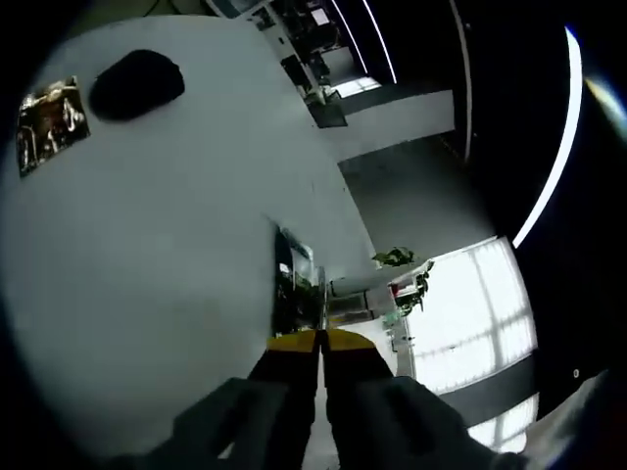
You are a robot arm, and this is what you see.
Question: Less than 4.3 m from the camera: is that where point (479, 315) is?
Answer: Yes

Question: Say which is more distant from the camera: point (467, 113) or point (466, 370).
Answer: Point (467, 113)

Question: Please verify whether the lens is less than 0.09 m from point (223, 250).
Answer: No

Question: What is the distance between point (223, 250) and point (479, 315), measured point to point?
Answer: 2.787 m

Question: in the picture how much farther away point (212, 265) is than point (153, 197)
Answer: 0.044 m

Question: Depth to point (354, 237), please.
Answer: 0.918 m

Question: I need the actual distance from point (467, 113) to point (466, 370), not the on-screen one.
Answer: 3.278 m

